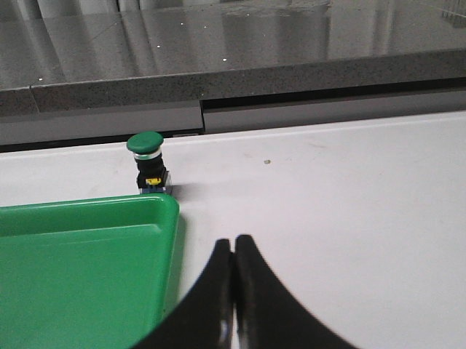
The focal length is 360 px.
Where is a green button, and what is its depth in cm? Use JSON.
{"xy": [144, 142], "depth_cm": 37.4}
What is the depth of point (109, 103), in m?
0.506
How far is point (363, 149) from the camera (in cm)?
47.1
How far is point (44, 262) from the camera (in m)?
0.346
